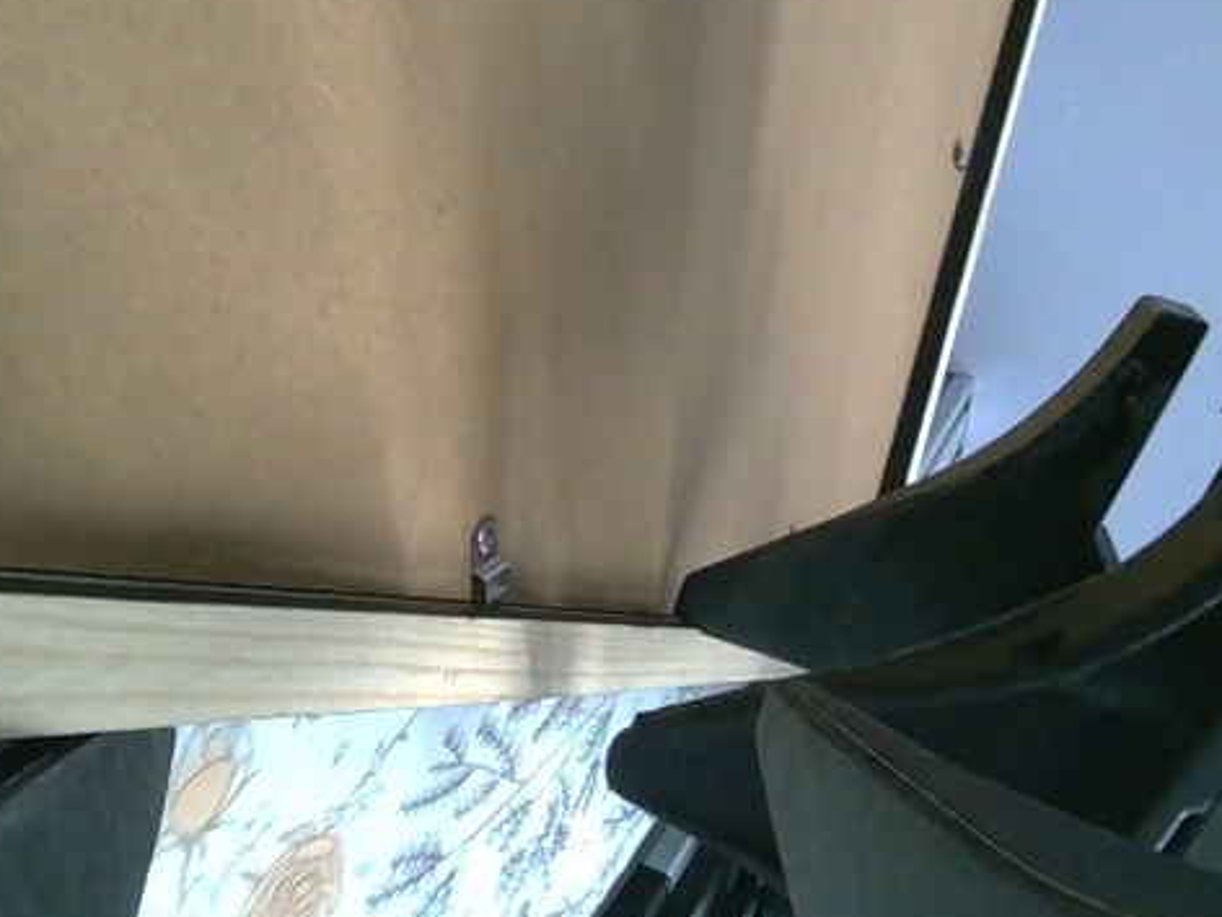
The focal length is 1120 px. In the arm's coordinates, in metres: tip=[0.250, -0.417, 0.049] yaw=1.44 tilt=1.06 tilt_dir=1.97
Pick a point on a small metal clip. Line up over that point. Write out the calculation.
Small metal clip: at (490, 568)
Where the gripper would land: (346, 652)
Gap right in the picture ≈ 0.054 m
Gap up in the picture ≈ -0.010 m (as if seen from straight overhead; perspective puts the point's pixel above the landing spot)
Picture right, in the arm's axes = (cos(yaw), sin(yaw)) = (cos(1.44), sin(1.44)) = (0.130, 0.991)
Picture up, in the arm's axes = (-sin(yaw), cos(yaw)) = (-0.991, 0.130)
Move = gap right · picture right + gap up · picture up = 0.054 · (0.130, 0.991) + (-0.010) · (-0.991, 0.130) = (0.017, 0.052) m
Goal = tip + move = (0.250, -0.417) + (0.017, 0.052) = (0.267, -0.365) m
Distance to move = √(0.017² + 0.052²) = 0.055 m
Lined up to begin with (within 0.02 m)? 0.055 ≥ 0.02, so no
